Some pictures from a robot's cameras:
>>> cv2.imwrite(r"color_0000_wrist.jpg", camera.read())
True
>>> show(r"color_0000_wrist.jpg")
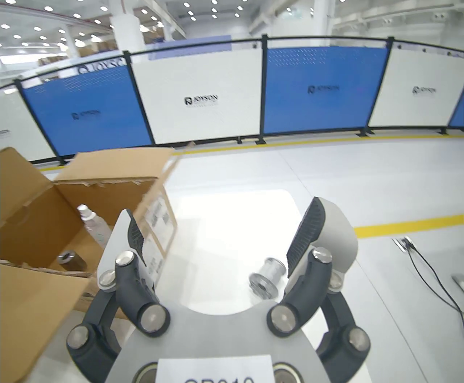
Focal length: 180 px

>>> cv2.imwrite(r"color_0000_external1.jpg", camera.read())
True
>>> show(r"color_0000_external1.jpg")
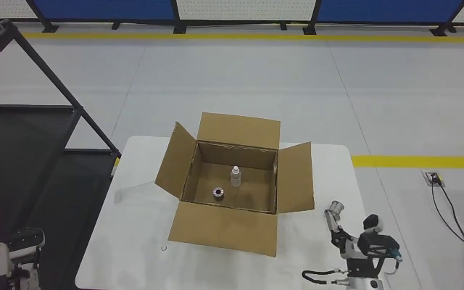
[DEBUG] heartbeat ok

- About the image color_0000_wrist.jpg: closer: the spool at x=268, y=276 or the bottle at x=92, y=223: the spool
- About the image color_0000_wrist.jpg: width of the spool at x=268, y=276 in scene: 4.8 cm
